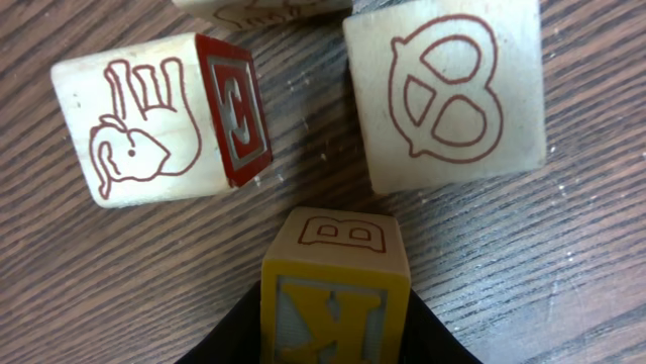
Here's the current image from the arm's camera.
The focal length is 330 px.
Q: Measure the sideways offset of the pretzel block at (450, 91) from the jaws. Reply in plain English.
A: For the fingers to line up with the pretzel block at (450, 91), the hand should shift 2.1 cm to the right.
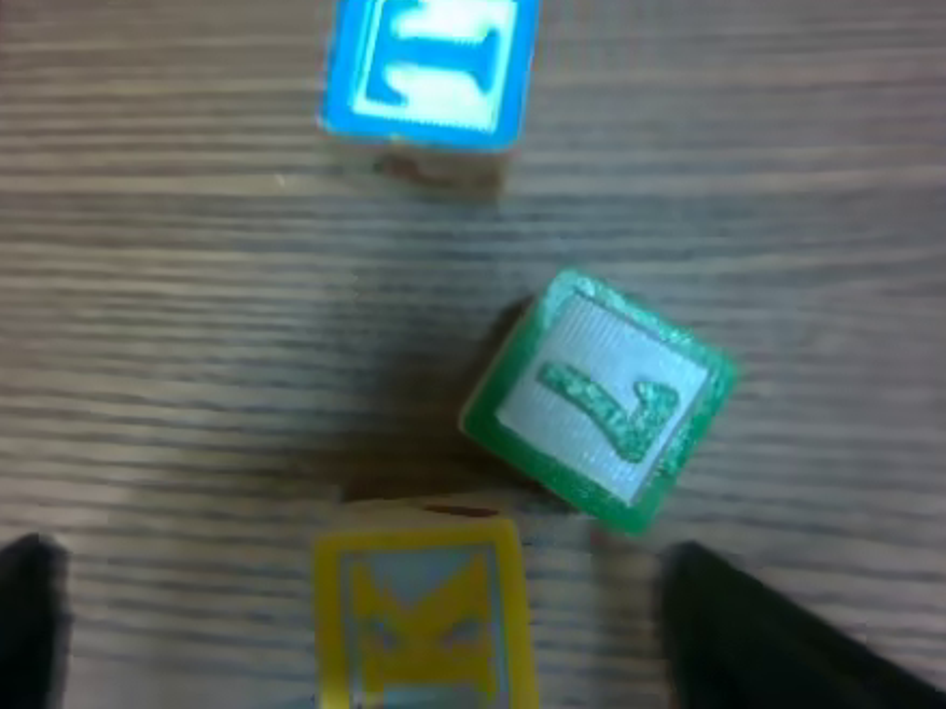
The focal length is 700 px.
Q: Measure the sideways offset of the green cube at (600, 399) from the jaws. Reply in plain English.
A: For the fingers to line up with the green cube at (600, 399), the hand should shift 3.1 cm to the right.
